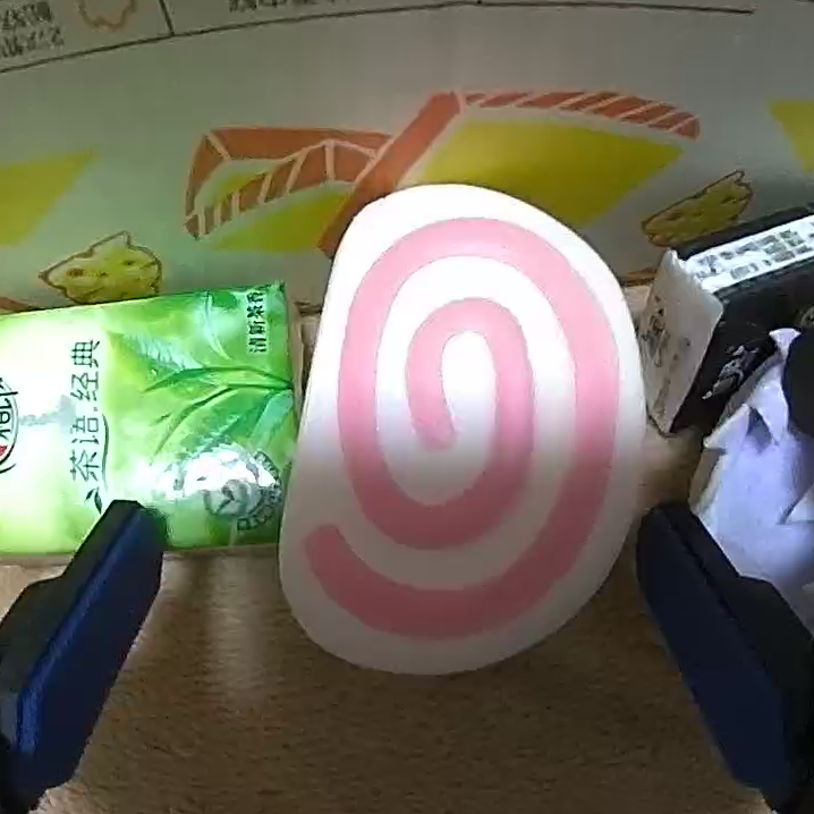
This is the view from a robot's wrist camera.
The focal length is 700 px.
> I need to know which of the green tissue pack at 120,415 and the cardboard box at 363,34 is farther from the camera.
the green tissue pack
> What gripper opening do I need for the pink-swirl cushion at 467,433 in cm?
approx. 5.2 cm
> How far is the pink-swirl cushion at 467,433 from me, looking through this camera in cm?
approx. 9.9 cm
